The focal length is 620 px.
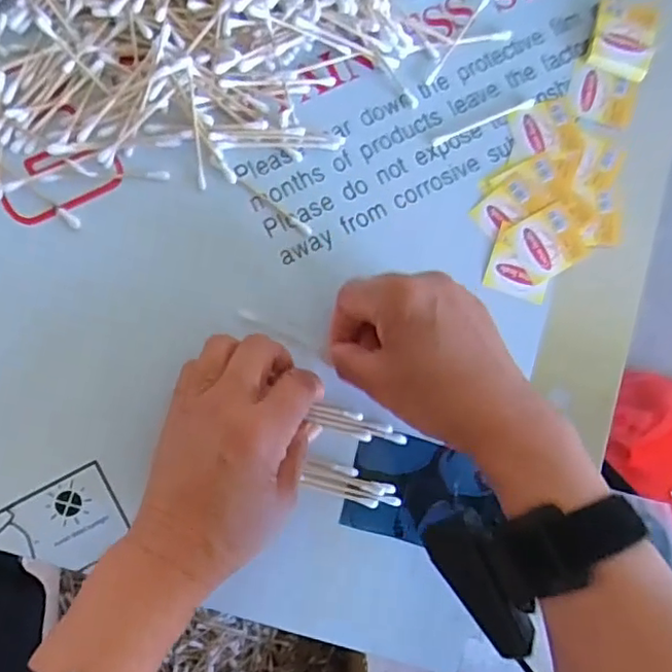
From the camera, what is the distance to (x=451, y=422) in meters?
0.294

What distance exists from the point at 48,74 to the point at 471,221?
0.265 meters

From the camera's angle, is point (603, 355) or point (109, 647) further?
point (603, 355)

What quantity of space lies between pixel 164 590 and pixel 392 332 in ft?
0.528

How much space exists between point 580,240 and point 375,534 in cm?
22.3

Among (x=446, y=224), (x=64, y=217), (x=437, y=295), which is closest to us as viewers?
(x=437, y=295)

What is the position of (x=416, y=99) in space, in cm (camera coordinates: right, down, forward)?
(4.9, -14.7, 40.7)

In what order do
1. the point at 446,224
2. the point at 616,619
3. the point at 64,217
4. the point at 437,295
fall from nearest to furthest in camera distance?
the point at 616,619 → the point at 437,295 → the point at 64,217 → the point at 446,224

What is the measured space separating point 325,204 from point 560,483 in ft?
0.688

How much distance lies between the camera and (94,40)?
368 mm

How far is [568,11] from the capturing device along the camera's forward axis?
439 mm

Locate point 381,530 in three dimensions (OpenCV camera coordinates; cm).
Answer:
(2.6, 11.4, 35.9)

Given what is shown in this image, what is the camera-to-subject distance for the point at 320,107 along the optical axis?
1.297 feet

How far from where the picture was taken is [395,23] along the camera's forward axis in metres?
0.400

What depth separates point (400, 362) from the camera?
0.304m

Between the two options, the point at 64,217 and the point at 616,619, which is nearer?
the point at 616,619

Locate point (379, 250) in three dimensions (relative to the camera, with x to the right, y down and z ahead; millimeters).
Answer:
(26, -51, 387)

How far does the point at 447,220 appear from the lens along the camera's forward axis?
39.8cm

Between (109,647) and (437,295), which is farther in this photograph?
(437,295)

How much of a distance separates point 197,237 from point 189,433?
0.131m

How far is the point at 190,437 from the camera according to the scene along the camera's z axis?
0.963 ft

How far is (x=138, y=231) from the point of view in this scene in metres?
0.366

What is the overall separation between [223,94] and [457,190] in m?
0.154
